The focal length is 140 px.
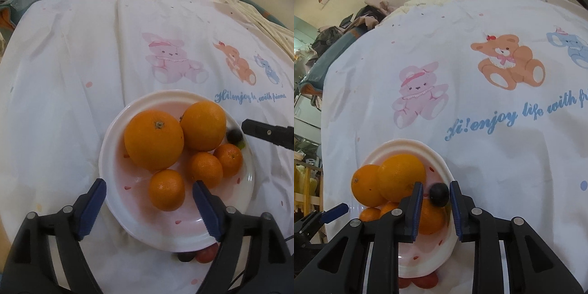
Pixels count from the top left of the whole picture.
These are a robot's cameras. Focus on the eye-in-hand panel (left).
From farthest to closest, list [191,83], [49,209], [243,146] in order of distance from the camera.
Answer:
1. [191,83]
2. [243,146]
3. [49,209]

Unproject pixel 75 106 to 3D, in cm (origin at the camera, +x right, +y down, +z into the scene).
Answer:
(-9.4, -5.3, 15.8)

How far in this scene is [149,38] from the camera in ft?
0.73

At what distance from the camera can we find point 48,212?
4.49 inches

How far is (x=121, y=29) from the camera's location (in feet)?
0.70

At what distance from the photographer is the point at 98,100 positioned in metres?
0.17

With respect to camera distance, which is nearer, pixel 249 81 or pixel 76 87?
pixel 76 87

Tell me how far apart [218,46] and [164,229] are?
384mm

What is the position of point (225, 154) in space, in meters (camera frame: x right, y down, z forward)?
(0.091, 0.009, 0.145)

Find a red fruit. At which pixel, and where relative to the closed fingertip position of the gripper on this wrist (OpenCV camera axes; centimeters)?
(206, 254), offset (6.8, 9.5, -1.4)

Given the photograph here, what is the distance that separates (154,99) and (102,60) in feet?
0.38

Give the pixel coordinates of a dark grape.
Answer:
[234,135]

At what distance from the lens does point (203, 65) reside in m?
0.21

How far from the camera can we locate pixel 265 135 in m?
0.11

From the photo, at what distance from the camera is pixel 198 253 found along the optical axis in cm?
12.1

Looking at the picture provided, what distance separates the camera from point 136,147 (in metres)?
0.13

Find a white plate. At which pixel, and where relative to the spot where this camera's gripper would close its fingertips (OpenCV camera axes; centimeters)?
(114, 172), offset (-3.5, -0.7, 0.9)

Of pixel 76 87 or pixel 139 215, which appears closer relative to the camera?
pixel 139 215

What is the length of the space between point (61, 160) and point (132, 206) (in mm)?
95

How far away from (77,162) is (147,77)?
15.5 cm
